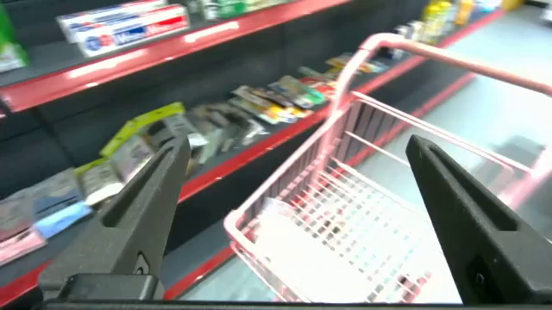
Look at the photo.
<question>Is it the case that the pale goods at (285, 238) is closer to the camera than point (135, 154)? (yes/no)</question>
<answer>Yes</answer>
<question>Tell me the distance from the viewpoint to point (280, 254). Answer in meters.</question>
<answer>Approximately 0.436 m</answer>
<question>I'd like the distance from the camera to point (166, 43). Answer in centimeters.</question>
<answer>Approximately 58.1 cm</answer>
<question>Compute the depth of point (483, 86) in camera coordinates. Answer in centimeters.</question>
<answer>Approximately 188.6 cm</answer>
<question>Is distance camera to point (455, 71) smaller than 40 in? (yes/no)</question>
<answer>No</answer>
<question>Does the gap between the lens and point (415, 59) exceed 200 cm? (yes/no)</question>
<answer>No</answer>
